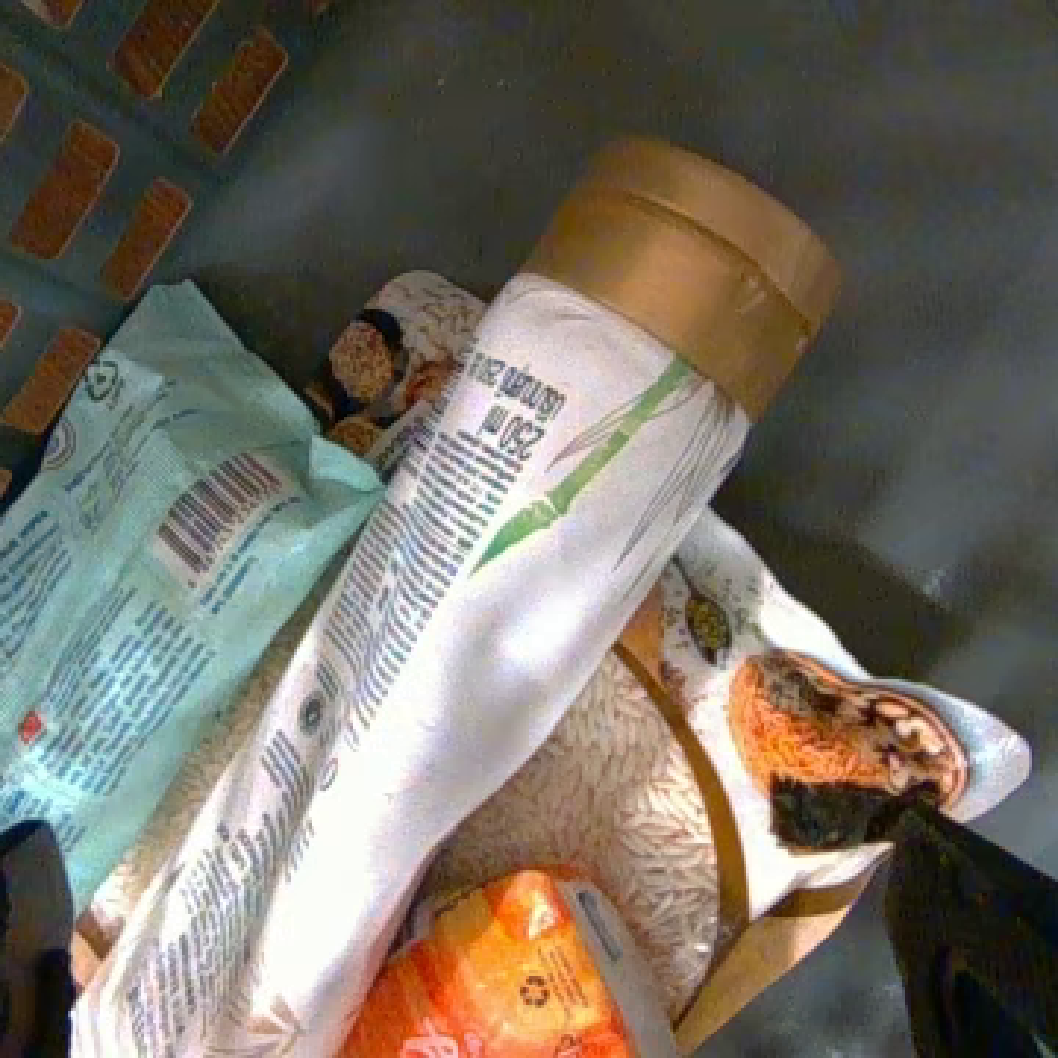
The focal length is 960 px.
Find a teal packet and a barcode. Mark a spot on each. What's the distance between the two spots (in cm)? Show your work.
Teal packet: pixel (54, 689), depth ≈ 18.2 cm
Barcode: pixel (230, 495), depth ≈ 17.6 cm
Offset across the image ≈ 5.1 cm
Depth offset = 18.2 − 17.6 = 0.6 cm
Straight-line distance = √(offset across the image² + depth offset²) = √(5.1² + 0.6²) = 5.1 cm
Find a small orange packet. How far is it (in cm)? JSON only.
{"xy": [518, 983], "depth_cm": 15.1}
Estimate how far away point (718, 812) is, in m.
0.166
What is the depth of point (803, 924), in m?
0.166
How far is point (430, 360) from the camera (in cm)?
19.7
